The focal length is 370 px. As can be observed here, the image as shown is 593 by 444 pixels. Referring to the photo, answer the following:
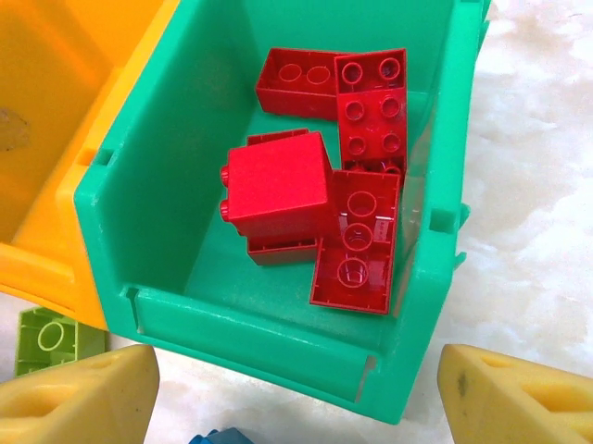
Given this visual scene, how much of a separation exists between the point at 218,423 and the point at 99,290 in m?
0.078

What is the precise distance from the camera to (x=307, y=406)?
158 millimetres

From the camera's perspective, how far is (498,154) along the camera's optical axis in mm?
188

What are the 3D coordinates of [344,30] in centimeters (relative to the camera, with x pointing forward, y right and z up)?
(18.4, 2.4, 9.9)

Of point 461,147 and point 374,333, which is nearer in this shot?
point 461,147

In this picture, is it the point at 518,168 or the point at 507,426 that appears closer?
the point at 507,426

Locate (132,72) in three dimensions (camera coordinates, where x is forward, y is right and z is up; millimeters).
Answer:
(144, -66, 61)

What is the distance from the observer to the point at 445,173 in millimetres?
105

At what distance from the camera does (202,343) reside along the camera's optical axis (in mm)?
139

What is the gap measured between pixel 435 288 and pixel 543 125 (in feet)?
0.494

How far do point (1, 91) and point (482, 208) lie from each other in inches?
10.25

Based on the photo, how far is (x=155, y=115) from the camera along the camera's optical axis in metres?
0.138

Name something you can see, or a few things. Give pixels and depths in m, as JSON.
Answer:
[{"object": "green bin", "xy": [140, 194], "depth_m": 0.139}]

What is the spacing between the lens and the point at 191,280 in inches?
7.31

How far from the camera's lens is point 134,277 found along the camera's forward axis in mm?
145

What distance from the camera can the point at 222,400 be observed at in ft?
0.542

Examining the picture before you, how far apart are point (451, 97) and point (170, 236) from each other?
0.409 feet

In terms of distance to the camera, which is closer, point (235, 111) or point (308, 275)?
point (308, 275)
